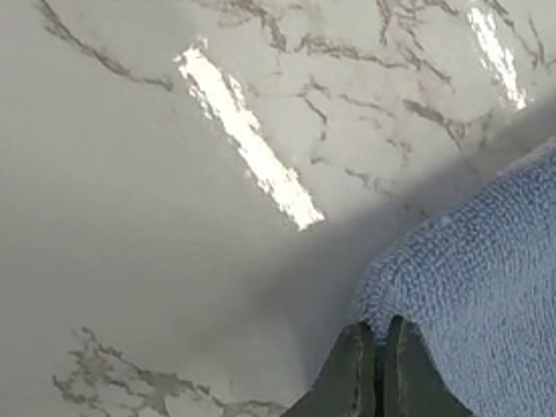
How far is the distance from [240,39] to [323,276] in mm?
50

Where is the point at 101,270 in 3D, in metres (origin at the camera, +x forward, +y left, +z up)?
(0.143, 0.030, -0.011)

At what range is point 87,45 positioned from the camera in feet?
0.442

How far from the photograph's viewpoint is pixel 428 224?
0.545 ft

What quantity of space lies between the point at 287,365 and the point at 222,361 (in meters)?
0.014

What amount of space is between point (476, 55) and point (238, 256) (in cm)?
6.7

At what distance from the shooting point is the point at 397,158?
164 millimetres

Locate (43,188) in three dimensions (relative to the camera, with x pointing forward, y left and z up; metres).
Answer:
(0.136, 0.038, 0.003)

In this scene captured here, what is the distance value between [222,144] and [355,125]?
2.8cm

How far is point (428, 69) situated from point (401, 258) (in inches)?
1.57

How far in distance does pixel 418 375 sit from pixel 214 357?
57mm

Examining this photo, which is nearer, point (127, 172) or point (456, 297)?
point (127, 172)

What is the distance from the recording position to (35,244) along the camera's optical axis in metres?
0.137

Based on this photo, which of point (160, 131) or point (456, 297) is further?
point (456, 297)

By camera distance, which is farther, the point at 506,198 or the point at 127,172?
the point at 506,198

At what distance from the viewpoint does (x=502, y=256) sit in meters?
0.170

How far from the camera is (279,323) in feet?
0.525

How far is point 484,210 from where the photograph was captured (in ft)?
0.552

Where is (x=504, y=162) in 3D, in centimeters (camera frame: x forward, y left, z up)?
(17.7, -5.2, 1.1)

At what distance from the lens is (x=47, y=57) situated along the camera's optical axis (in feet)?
0.435

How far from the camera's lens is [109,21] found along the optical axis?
135mm
